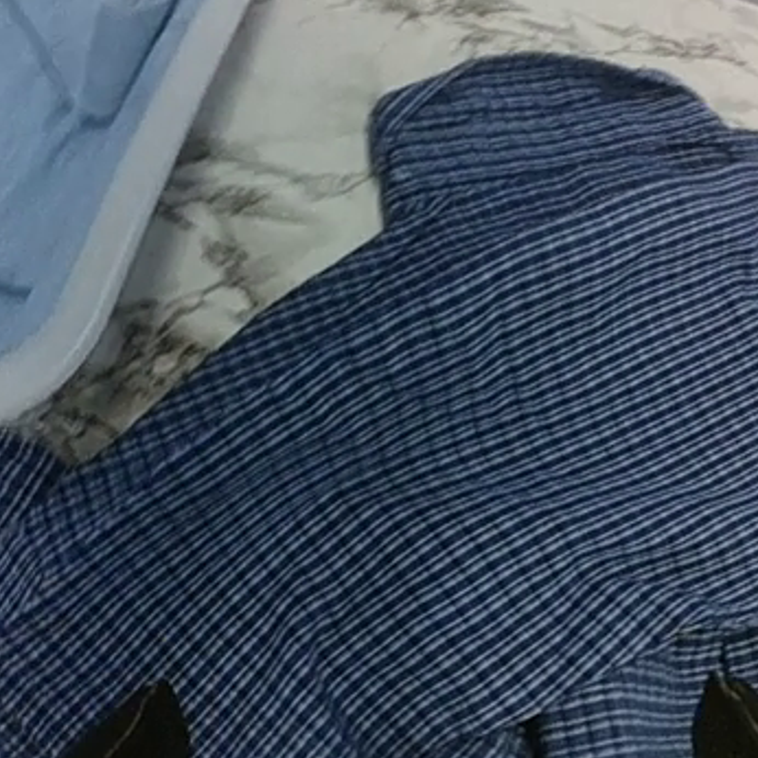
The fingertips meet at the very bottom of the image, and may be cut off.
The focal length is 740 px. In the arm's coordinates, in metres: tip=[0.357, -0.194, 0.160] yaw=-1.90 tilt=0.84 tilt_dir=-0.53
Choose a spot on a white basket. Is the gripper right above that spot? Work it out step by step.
White basket: pixel (147, 211)
Spot straight below the gripper: (353, 679)
Error right in the picture ≈ -0.061 m
Error up in the picture ≈ 0.111 m
Picture right, in the arm's axes = (cos(yaw), sin(yaw)) = (cos(-1.90), sin(-1.90)) = (-0.323, -0.946)
Picture up, in the arm's axes = (-sin(yaw), cos(yaw)) = (0.946, -0.323)
Move = error right * picture right + error up * picture up = -0.061 * (-0.323, -0.946) + 0.111 * (0.946, -0.323) = (0.125, 0.022) m
Target = tip + move = (0.357, -0.194) + (0.125, 0.022) = (0.482, -0.172) m
Length of the move = sqrt(0.125^2 + 0.022^2) = 0.127 m
Lined up (within 0.02 m)? 0.127 >= 0.02, so no
